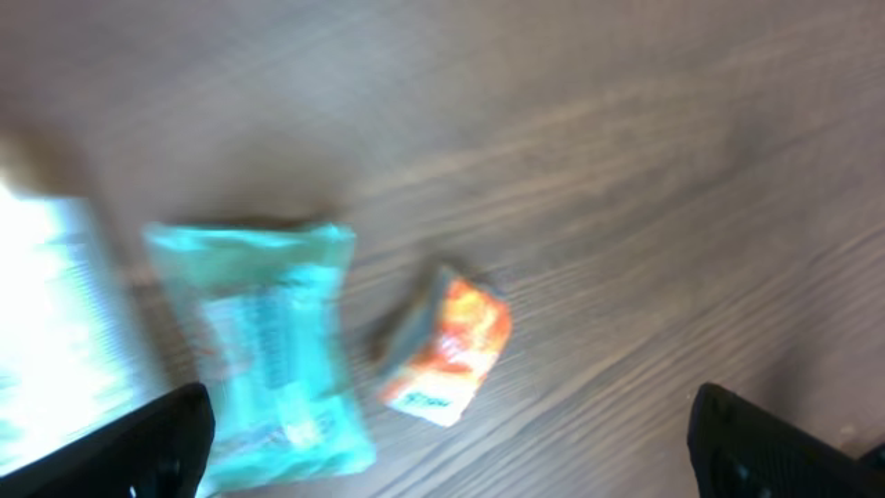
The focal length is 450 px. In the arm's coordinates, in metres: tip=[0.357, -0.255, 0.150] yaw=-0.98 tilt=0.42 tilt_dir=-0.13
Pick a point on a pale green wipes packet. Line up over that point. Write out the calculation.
Pale green wipes packet: at (253, 281)
Where the gripper would land: (360, 271)
Error right in the picture ≈ -0.052 m
Error up in the picture ≈ 0.002 m
Picture right, in the arm's axes = (cos(yaw), sin(yaw)) = (cos(-0.98), sin(-0.98)) = (0.557, -0.830)
Picture up, in the arm's axes = (-sin(yaw), cos(yaw)) = (0.830, 0.557)
Move = error right × picture right + error up × picture up = -0.052 × (0.557, -0.830) + 0.002 × (0.830, 0.557) = (-0.027, 0.044) m
Target = tip + move = (0.357, -0.255) + (-0.027, 0.044) = (0.330, -0.211) m
Distance to move = √((-0.027)² + 0.044²) = 0.052 m
Lined up already (within 0.02 m)? 0.052 ≥ 0.02, so no
